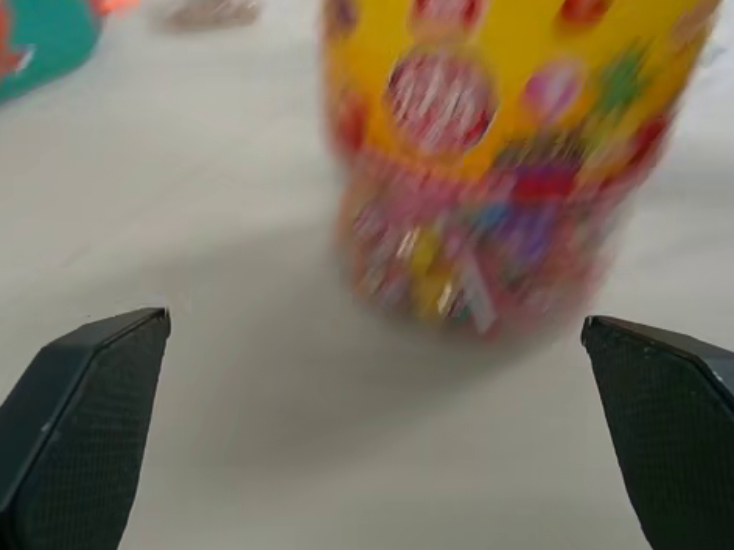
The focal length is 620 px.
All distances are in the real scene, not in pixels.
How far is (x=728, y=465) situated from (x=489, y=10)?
132 millimetres

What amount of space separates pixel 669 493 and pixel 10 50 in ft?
1.537

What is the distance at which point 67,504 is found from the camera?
0.062 meters

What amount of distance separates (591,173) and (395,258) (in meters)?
0.081

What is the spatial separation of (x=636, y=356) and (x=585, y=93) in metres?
0.107

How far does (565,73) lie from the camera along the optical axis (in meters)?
0.170

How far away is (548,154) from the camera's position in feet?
0.615

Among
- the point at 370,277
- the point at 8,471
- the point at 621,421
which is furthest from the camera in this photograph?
the point at 370,277

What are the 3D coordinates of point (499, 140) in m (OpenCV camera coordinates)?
(0.039, -0.040, 0.187)

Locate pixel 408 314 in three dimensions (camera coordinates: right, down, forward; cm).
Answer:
(1.7, 1.7, 25.7)

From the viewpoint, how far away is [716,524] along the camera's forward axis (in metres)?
0.069

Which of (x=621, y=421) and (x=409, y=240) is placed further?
(x=409, y=240)

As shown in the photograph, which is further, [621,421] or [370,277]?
[370,277]

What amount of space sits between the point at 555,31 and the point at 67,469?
154 mm

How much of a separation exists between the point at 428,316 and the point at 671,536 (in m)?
0.175

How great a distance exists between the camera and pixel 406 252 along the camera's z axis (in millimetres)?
238

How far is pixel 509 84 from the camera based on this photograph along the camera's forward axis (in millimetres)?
174

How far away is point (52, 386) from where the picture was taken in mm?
66

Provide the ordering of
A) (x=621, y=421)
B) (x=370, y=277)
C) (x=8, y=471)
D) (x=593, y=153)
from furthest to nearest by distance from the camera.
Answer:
(x=370, y=277) > (x=593, y=153) > (x=621, y=421) > (x=8, y=471)

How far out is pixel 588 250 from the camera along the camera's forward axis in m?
0.220

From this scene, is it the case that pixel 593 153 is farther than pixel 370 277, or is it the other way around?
pixel 370 277

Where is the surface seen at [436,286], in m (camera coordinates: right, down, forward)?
(0.026, 0.005, 0.240)

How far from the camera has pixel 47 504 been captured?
2.32 inches
